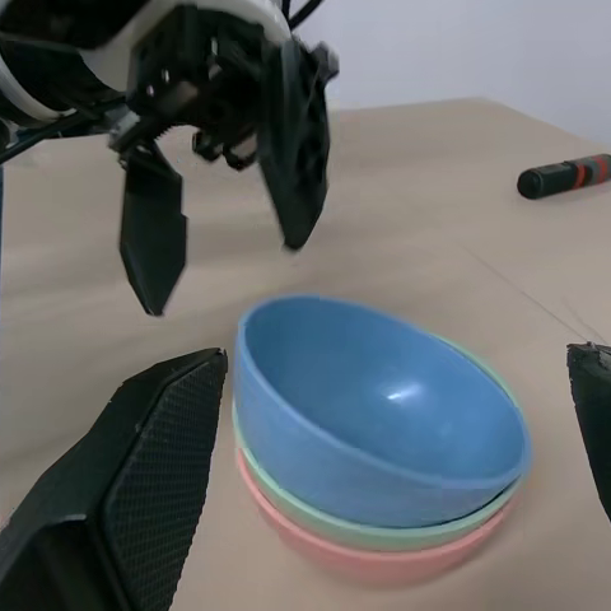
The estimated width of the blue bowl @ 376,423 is 11.9 cm.
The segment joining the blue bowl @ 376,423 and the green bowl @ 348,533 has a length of 8.5 cm.
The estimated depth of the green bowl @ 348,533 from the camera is 18.3 cm.
